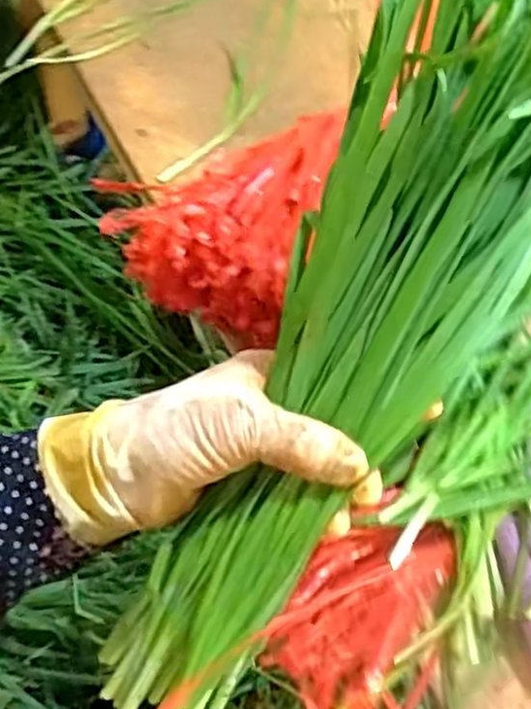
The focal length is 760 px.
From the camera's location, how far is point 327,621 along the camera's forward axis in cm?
38.6

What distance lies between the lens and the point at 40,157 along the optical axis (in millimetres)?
887

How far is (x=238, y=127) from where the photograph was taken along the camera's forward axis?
1.887 ft

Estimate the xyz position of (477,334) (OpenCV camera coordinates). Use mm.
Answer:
(92, -9, 326)

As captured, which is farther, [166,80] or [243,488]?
[166,80]

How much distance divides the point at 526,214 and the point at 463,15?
87mm

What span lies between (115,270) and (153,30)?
1.182 ft

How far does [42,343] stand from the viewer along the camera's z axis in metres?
0.81

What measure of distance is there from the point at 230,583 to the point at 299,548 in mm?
32

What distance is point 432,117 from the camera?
11.05 inches

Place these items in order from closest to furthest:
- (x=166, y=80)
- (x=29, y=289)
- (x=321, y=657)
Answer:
(x=321, y=657), (x=166, y=80), (x=29, y=289)

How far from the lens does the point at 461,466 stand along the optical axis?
0.38 metres

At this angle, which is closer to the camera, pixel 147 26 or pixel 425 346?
pixel 425 346

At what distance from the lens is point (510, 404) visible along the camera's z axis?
1.364 ft

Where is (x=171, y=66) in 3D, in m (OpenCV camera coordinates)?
(-0.073, -0.225, 0.596)

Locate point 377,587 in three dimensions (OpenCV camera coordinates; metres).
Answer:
(0.058, 0.120, 0.386)

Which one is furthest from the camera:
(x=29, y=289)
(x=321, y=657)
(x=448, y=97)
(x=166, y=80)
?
(x=29, y=289)

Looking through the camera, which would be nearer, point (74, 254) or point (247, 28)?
point (247, 28)

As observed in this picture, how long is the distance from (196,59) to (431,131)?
1.208 ft

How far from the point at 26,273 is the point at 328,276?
0.61 metres

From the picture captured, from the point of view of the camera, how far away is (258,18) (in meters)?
0.63

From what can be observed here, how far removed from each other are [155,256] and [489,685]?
0.997 ft

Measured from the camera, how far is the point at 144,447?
307 mm
